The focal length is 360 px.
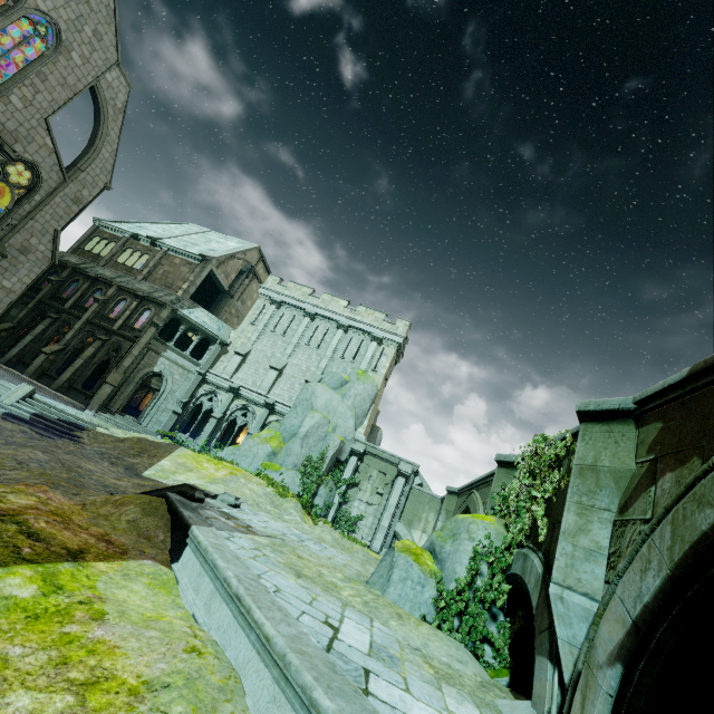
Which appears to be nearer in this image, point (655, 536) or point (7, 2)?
point (655, 536)

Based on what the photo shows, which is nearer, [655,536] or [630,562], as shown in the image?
[655,536]

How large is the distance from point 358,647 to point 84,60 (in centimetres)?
3247

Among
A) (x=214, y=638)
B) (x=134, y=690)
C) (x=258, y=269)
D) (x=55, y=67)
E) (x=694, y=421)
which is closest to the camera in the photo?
(x=134, y=690)

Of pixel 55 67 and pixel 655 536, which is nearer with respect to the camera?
pixel 655 536

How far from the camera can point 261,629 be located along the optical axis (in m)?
4.35

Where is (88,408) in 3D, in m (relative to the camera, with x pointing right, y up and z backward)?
(-17.40, -3.36, -23.16)

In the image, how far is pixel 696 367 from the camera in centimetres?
456

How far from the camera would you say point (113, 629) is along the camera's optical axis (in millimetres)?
4516

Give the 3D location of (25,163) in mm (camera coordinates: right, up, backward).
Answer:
(-19552, 11403, -21031)

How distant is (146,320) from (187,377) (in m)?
5.27

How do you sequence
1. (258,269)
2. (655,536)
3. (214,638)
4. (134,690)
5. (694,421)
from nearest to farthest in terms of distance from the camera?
1. (134,690)
2. (655,536)
3. (694,421)
4. (214,638)
5. (258,269)

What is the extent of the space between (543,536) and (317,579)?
503cm

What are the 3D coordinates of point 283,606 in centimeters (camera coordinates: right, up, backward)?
(-107, -366, -525)

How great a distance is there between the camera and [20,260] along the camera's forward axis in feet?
73.2

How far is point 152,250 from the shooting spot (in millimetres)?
32031

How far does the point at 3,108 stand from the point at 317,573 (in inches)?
1107

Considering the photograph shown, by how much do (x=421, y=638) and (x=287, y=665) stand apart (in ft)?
14.7

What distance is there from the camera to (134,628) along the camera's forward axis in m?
4.62

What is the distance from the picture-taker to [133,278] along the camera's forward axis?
1198 inches

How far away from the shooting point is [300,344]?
30.1 meters

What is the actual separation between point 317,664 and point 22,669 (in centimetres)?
297

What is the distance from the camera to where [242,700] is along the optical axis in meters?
4.06
